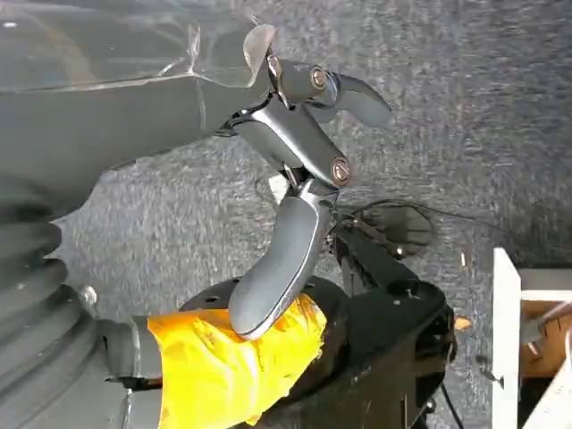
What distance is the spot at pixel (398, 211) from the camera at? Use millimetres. The camera is 700 millimetres from the spot at pixel (398, 211).
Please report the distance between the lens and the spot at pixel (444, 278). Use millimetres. Looks like 698 millimetres.
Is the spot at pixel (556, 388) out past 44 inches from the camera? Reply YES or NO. NO.
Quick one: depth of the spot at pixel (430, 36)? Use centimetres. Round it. It's about 63 centimetres away.
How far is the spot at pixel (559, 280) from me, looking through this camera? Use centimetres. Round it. It's about 55 centimetres away.
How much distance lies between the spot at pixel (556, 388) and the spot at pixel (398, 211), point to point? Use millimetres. About 384 millimetres, straight-line.
